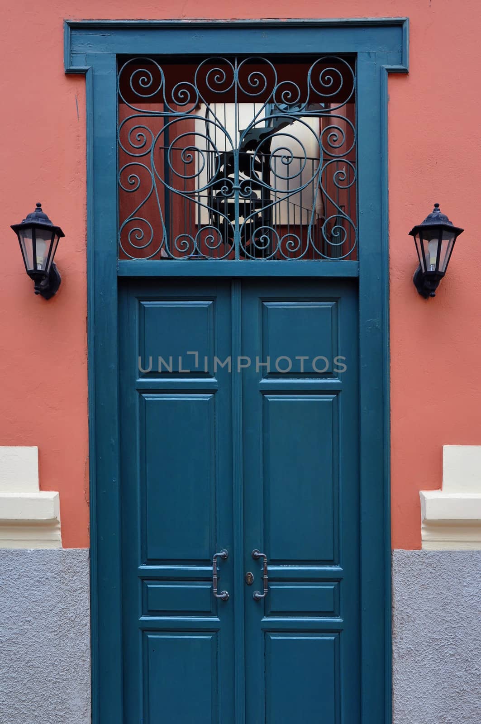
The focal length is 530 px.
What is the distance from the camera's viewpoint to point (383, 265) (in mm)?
3092

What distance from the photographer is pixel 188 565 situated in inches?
126

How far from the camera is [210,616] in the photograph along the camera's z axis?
3.18 metres

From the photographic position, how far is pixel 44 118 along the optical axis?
3.12 m

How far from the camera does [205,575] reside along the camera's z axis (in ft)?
10.4

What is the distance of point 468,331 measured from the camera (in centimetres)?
309

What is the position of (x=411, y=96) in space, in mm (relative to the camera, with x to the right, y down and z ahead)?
(1002, -1558, 3098)

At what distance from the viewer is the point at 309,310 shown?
321cm

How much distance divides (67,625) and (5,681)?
50cm

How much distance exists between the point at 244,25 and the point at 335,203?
1164 millimetres

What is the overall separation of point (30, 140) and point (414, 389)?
2.70m

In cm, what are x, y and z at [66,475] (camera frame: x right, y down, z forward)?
(-102, 67, 310)

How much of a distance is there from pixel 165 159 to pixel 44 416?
180cm

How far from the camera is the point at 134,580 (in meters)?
3.19

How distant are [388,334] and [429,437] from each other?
65cm

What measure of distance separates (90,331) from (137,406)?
0.53 m

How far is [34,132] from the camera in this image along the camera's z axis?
3.12 meters

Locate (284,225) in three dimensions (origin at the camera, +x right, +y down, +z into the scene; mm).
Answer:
(423, -1315, 5086)
